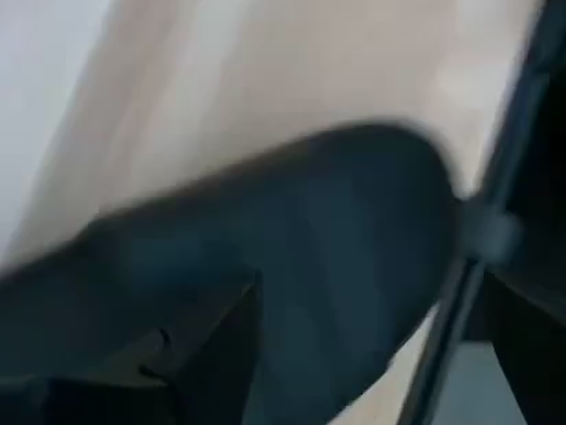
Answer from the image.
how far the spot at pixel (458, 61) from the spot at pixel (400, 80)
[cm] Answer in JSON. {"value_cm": 3.6}
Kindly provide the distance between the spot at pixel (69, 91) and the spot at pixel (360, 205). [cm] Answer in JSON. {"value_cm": 12.4}
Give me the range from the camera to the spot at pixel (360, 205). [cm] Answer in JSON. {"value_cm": 19.6}
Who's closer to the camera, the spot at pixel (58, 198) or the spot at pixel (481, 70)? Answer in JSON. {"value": "spot at pixel (58, 198)"}
